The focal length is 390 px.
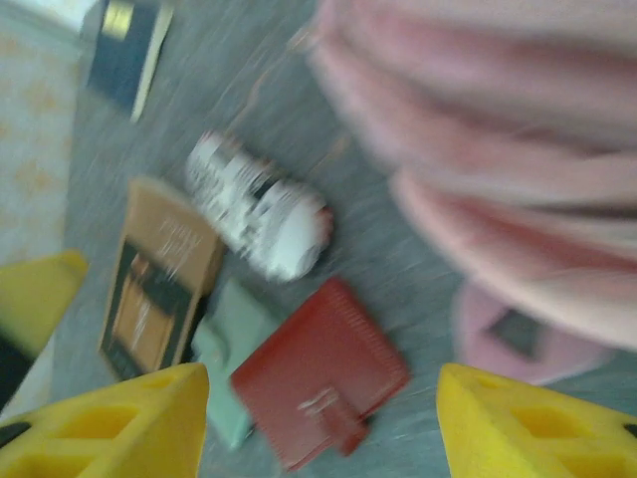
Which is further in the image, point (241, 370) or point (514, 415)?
point (241, 370)

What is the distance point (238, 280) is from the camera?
1.049 ft

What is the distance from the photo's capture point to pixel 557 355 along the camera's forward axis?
0.170 meters

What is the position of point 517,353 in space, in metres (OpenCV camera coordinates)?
(0.092, 0.055, 0.183)

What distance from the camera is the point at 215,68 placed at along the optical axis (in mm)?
371

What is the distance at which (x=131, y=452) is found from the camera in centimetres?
5.9

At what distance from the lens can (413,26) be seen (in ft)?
0.554

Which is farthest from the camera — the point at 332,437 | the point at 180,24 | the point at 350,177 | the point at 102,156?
the point at 102,156

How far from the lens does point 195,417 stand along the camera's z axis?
86 millimetres

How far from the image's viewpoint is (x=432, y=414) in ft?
0.675

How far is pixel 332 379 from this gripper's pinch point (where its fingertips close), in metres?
0.145

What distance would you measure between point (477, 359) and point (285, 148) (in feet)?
0.648

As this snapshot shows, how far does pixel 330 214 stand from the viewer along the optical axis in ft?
0.860

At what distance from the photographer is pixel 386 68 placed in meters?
0.183

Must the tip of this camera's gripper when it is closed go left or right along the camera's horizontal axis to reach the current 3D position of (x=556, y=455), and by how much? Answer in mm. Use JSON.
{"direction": "right", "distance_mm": 34}

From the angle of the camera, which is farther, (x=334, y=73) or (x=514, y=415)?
(x=334, y=73)

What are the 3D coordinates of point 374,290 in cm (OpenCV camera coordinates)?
(3.2, 3.3, 23.6)

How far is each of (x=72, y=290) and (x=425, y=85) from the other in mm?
176

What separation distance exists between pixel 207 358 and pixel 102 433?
0.822 ft

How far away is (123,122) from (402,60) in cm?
43.9

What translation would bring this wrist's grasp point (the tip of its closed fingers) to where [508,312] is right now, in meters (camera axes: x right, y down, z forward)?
(0.089, 0.002, 0.094)

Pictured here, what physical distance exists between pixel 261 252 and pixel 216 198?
0.210ft

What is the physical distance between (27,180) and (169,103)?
15.33 inches

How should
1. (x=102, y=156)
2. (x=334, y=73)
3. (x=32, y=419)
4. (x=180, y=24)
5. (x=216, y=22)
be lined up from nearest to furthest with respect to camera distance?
(x=32, y=419)
(x=334, y=73)
(x=216, y=22)
(x=180, y=24)
(x=102, y=156)

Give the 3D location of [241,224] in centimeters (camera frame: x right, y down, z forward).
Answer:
(-5.6, -0.8, 27.0)

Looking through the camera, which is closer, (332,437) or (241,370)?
(332,437)

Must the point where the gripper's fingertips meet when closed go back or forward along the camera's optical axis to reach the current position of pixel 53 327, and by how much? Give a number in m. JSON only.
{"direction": "forward", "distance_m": 0.058}
